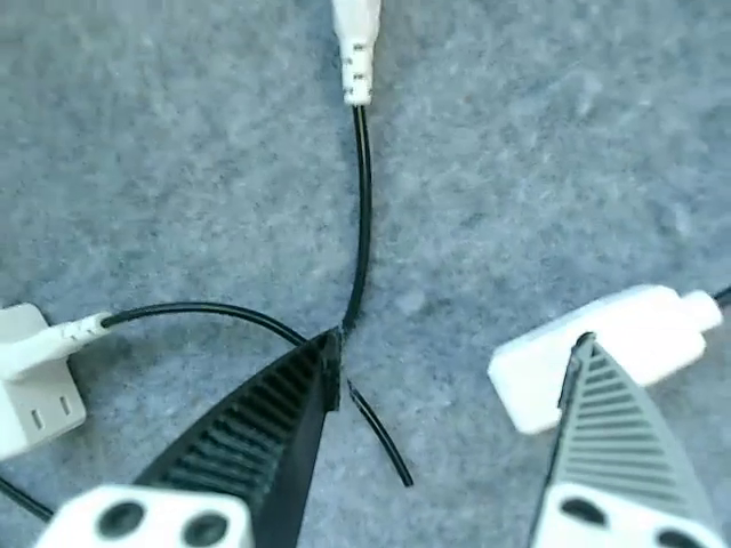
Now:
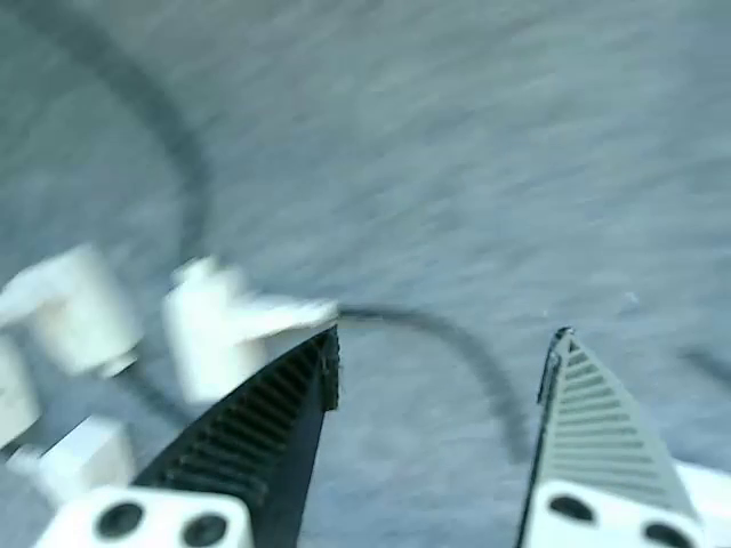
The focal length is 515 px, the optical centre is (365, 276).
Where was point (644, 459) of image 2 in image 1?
on the gripper
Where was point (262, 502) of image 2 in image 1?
on the gripper
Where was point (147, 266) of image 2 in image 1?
out of view
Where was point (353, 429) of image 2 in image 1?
hidden
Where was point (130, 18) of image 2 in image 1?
out of view
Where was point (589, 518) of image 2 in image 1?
on the gripper
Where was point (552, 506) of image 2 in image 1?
on the gripper
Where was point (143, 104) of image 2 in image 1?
out of view
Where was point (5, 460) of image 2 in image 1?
out of view
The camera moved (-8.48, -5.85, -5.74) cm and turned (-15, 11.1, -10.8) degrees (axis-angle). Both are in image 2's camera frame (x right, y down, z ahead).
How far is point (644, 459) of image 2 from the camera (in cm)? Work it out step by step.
In image 1: it moves with the camera, so can't triangulate
Estimated depth ≈ 8.5 cm
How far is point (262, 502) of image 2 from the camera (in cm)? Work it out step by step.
In image 1: it moves with the camera, so can't triangulate
Estimated depth ≈ 8.1 cm
